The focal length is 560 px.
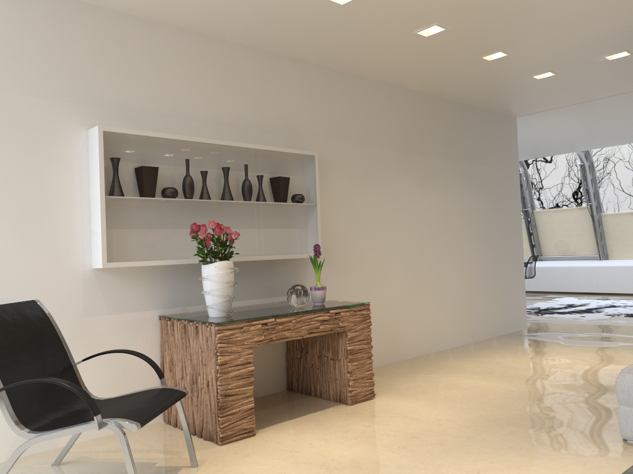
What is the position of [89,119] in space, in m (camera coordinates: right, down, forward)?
(-1.52, -0.79, 3.72)

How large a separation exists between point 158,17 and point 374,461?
332 centimetres

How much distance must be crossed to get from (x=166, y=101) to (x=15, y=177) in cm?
120

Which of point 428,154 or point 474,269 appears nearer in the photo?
point 428,154

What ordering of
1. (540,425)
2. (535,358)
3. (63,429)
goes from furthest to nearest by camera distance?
(535,358) → (540,425) → (63,429)

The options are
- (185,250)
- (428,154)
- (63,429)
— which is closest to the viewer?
(63,429)

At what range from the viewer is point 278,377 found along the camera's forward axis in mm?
4688

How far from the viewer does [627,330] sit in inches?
279

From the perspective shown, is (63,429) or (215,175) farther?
(215,175)

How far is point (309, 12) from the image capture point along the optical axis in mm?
4035

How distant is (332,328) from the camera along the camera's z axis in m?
4.09

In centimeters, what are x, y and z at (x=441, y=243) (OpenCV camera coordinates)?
(142, 8, 635)

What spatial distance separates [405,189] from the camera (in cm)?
595

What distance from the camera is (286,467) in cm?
302

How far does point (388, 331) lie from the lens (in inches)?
223

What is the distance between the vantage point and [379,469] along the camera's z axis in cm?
294

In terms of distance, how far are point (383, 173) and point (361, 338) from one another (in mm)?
2067

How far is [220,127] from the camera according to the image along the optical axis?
4.42 meters

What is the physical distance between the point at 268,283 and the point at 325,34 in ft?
6.82

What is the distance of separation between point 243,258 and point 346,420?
1.41 metres

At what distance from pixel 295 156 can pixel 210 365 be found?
1.99 m

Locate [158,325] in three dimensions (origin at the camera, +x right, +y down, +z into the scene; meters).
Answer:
(-1.13, 0.63, 3.98)

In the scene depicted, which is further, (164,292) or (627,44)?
(627,44)
